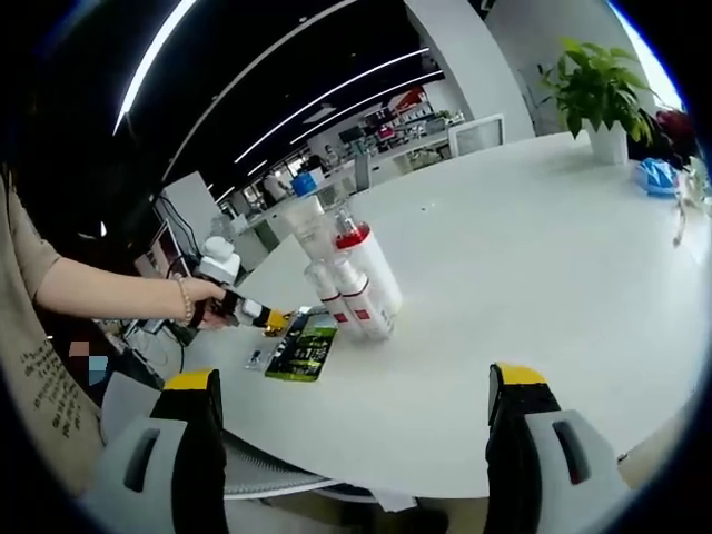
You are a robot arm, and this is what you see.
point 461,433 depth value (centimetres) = 14.1
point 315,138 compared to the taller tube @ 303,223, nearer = taller tube @ 303,223
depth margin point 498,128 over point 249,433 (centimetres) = 71.0
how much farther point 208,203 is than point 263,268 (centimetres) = 323.2
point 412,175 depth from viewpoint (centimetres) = 100.3
